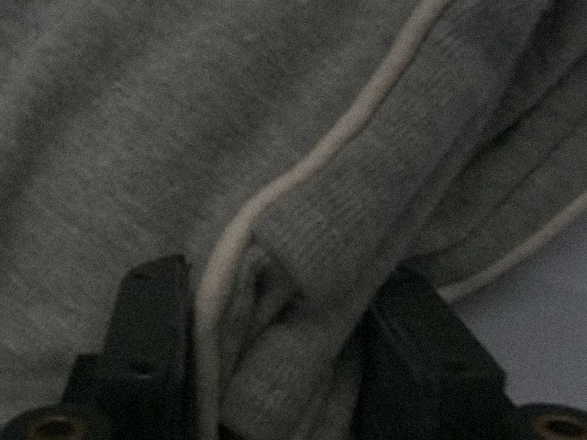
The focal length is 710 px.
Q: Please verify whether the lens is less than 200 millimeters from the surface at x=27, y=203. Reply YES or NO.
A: YES
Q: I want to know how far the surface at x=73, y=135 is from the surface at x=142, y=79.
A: That's roughly 12 millimeters.
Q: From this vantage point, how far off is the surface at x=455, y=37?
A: Around 83 millimeters.
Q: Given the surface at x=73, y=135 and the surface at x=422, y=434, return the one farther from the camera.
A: The farther one is the surface at x=73, y=135.
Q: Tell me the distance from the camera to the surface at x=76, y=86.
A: 94 millimeters or so.
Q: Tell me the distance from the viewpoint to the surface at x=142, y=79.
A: Depth: 94 millimeters.
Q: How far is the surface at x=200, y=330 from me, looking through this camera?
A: Depth: 77 millimeters.
